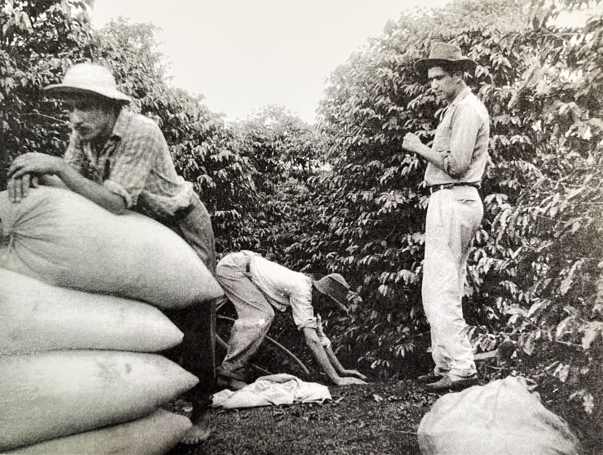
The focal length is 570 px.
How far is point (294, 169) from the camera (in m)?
3.154
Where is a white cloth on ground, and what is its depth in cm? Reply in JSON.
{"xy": [272, 392], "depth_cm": 282.8}
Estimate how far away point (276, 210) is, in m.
3.147
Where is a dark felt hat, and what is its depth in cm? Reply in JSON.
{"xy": [445, 58], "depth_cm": 276.2}
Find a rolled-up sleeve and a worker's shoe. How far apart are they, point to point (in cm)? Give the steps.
Rolled-up sleeve: at (135, 162), depth: about 240.5 cm
Worker's shoe: at (451, 384), depth: about 263.8 cm
Gap in the image plane: about 170.4 cm
Depth gap = 263.8 - 240.5 = 23.3 cm
Distance = sqrt(gap in the image plane^2 + depth gap^2) = sqrt(170.4^2 + 23.3^2) = 172.0 cm
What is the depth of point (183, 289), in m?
2.457
